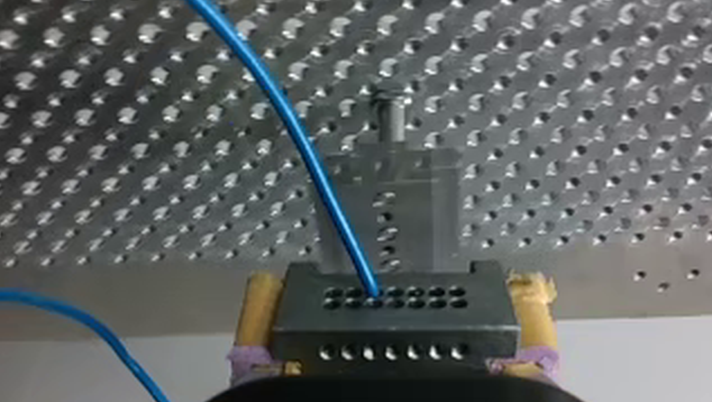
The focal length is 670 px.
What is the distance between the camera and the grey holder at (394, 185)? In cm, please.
Depth: 19.4 centimeters.

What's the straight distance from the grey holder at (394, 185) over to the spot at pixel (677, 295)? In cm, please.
About 26.5 centimeters.

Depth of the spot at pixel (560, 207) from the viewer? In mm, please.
Maybe 343 millimeters.

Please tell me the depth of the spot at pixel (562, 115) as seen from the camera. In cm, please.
Estimated at 30.8 centimeters.

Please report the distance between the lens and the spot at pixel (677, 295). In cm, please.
Estimated at 38.4 centimeters.

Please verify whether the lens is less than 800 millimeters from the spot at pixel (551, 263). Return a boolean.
true

